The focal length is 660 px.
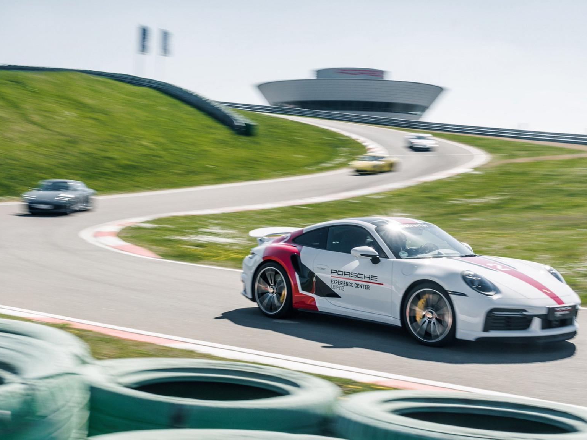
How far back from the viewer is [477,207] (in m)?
23.4

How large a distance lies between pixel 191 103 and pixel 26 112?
16431 mm

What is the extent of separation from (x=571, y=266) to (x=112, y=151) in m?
30.5

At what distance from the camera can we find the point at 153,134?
43.8 metres

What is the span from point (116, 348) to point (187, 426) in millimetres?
3290

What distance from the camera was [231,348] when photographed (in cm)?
671

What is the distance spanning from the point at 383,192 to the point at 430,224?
69.2 ft

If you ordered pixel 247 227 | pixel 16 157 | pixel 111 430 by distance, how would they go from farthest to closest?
pixel 16 157
pixel 247 227
pixel 111 430

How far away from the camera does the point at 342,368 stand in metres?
6.09

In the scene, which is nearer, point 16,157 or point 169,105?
point 16,157

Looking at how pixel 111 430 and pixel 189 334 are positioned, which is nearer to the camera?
pixel 111 430

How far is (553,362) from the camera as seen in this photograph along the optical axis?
6.43 metres

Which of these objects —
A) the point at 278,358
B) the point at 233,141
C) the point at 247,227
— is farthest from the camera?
the point at 233,141

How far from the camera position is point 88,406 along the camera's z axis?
11.6 ft

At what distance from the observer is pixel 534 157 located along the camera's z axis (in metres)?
41.3

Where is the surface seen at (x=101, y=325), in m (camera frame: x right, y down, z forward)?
(-2.16, 1.19, 7.46)

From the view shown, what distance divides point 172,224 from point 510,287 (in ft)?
45.0

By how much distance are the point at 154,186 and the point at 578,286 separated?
24.4 metres

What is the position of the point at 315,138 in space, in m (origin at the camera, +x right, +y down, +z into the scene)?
(1.70, -6.30, 51.31)

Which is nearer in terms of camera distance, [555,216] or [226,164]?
[555,216]

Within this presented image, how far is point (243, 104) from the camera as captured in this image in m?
71.3

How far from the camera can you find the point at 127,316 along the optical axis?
26.3ft

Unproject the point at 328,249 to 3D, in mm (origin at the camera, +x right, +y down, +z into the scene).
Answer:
(415, 351, 7987)
